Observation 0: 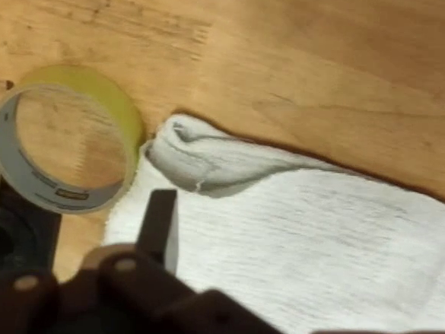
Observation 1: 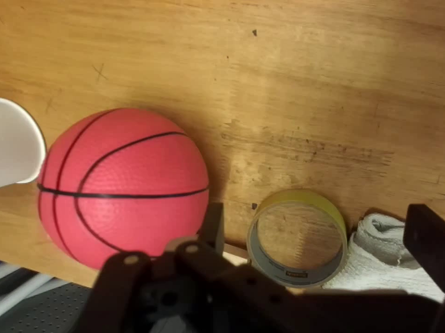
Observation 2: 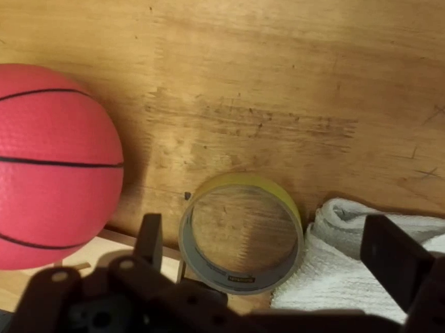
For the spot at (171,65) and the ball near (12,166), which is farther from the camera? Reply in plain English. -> The spot at (171,65), by depth.
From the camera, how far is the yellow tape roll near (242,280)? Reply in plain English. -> 0.27 m or so.
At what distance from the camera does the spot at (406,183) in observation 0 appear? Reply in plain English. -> 0.29 m or so.
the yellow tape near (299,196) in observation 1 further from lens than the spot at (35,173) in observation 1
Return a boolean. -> false
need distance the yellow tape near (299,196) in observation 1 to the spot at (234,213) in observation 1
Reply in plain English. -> Close to 0.07 m.
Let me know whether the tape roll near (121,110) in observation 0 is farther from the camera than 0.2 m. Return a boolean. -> true
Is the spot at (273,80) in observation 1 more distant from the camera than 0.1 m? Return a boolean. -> true
